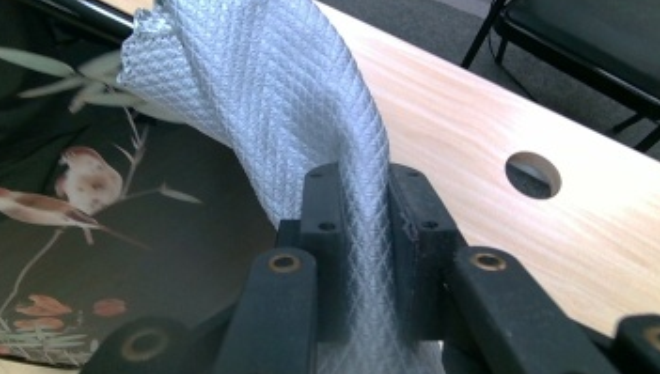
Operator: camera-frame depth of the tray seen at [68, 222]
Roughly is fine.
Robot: roughly 15 cm
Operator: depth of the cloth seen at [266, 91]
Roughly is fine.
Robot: roughly 11 cm
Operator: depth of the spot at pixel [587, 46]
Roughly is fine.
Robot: roughly 85 cm
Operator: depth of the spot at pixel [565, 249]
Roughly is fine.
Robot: roughly 33 cm
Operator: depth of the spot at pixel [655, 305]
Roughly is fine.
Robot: roughly 31 cm
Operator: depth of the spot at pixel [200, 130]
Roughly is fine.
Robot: roughly 11 cm
